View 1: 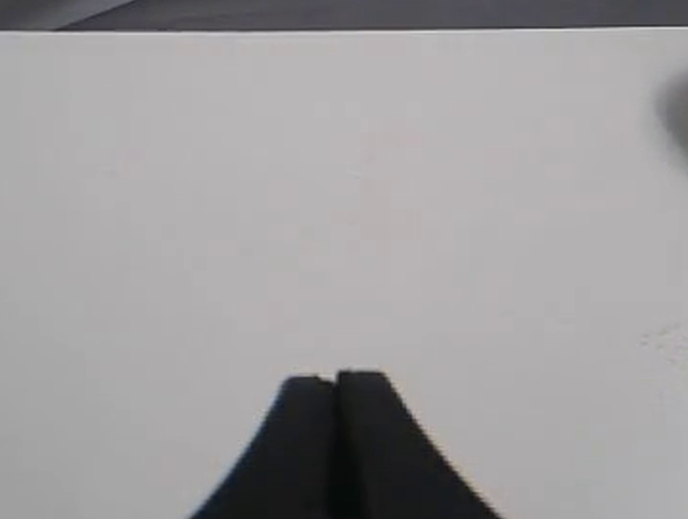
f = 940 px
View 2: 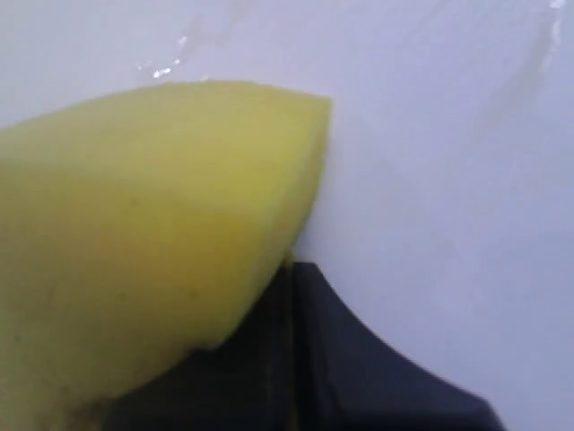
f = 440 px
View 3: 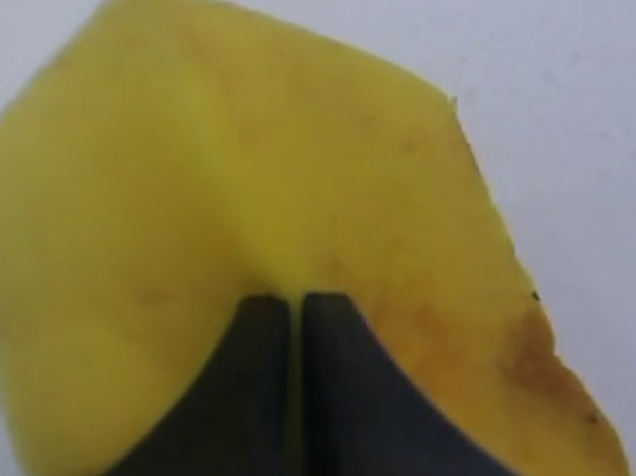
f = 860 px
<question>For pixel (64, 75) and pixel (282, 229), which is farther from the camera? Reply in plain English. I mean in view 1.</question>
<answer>It's pixel (64, 75).</answer>
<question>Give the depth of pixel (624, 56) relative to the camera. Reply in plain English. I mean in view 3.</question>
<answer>About 25.5 cm.</answer>
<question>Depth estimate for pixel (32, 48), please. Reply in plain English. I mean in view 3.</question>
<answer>The depth is 27.3 cm.</answer>
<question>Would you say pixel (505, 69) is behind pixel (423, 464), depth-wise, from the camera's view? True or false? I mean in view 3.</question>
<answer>true</answer>
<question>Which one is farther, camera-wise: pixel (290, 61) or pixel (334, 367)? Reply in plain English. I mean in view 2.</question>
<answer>I think pixel (290, 61).</answer>
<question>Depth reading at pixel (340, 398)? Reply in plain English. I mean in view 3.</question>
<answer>It's 8.9 cm away.</answer>
